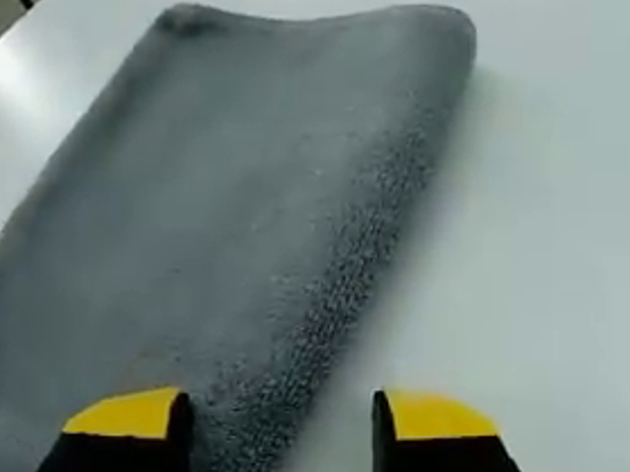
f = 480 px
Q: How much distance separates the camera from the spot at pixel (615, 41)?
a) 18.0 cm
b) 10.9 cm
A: a)
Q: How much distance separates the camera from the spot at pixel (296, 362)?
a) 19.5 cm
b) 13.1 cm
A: b)
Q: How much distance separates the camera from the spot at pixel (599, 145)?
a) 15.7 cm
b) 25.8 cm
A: a)
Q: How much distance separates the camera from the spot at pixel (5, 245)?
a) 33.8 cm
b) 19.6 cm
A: b)
